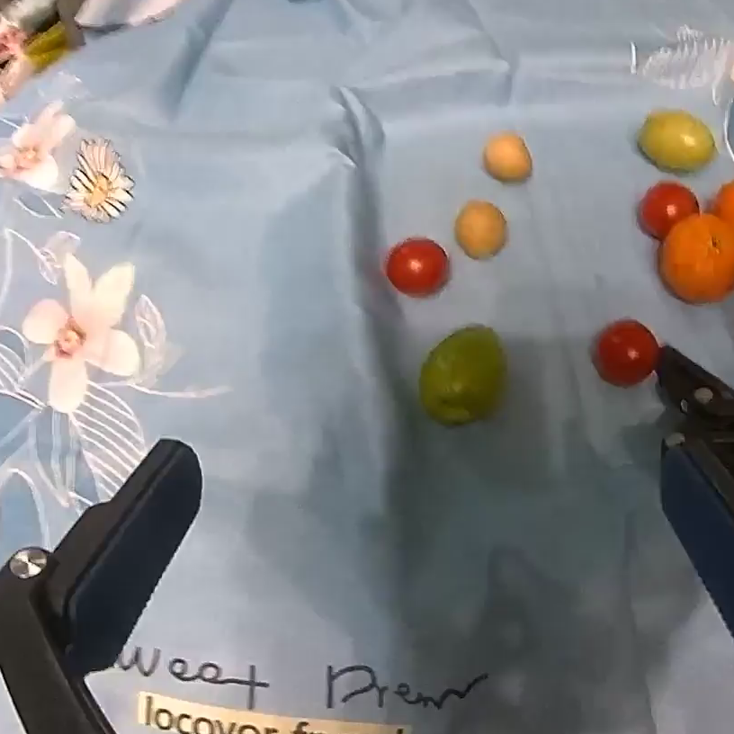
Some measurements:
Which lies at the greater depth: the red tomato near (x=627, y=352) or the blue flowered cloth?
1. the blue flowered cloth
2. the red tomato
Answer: 2
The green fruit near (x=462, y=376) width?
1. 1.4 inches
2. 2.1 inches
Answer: 1
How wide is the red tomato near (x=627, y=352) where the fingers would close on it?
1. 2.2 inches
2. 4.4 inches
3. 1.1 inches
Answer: 3
